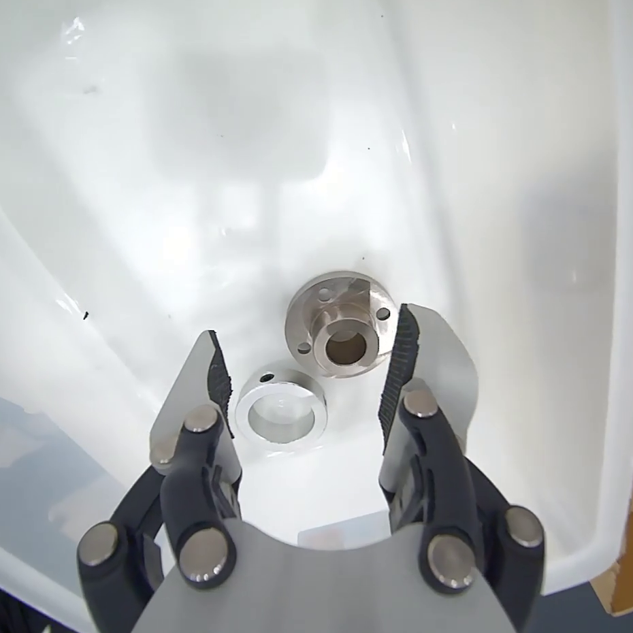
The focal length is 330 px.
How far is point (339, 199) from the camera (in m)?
0.14
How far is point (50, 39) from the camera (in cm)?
10.7
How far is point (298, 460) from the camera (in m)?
0.21
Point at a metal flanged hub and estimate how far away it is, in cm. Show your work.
Position in the image: (340, 325)
Edges: (330, 376), (352, 272)
Apparent size = √((352 − 330)² + (376 − 272)²) = 106 px
Actual size ≈ 4.9 cm
Depth = focal length × actual size / apparent size = 330 × 4.9 / 106 = 15.3 cm
